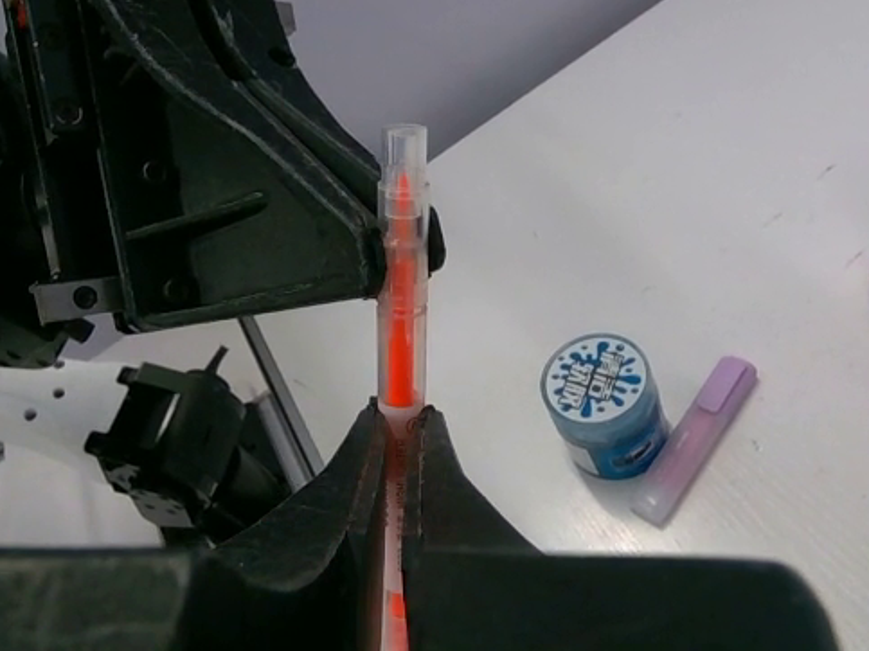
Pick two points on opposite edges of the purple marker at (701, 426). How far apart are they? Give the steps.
Physical size ≈ 11.6 cm
Edge pixels: (643, 518), (744, 361)
Apparent size = √((744 - 643)² + (518 - 361)²) = 187 px
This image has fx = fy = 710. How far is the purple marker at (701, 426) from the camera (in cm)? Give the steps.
Distance = focal length × physical size / apparent size = 710 × 11.6 / 187 = 44.0 cm
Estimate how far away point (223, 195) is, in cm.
16.2
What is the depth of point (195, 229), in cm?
16.8
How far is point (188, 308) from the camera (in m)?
0.175
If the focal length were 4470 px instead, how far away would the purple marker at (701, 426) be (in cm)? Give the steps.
Distance = focal length × physical size / apparent size = 4470 × 11.6 / 187 = 277.3 cm
